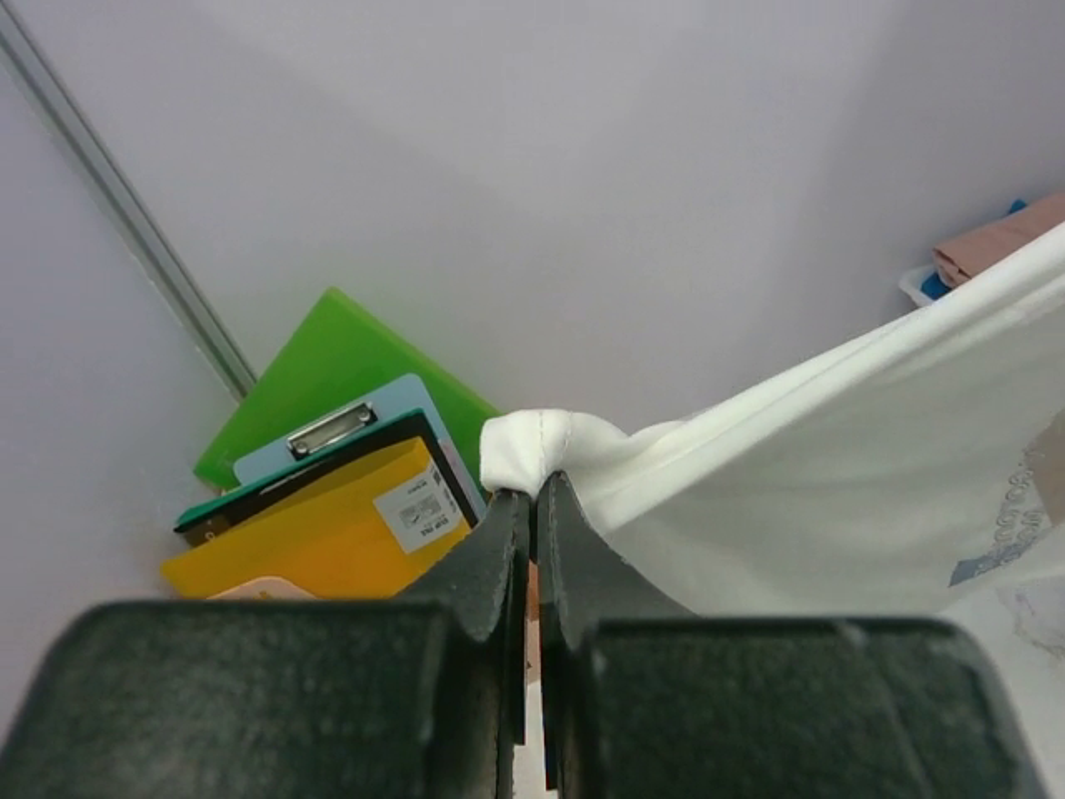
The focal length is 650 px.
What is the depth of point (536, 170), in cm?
77.4
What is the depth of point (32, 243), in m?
0.561
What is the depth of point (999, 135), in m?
0.861
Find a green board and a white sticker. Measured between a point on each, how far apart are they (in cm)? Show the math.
Green board: pixel (341, 353), depth: about 72.8 cm
White sticker: pixel (420, 511), depth: about 57.5 cm
Gap across the image: about 19.0 cm
Depth gap = 72.8 - 57.5 = 15.3 cm
Total distance = sqrt(gap across the image^2 + depth gap^2) = sqrt(19.0^2 + 15.3^2) = 24.4 cm
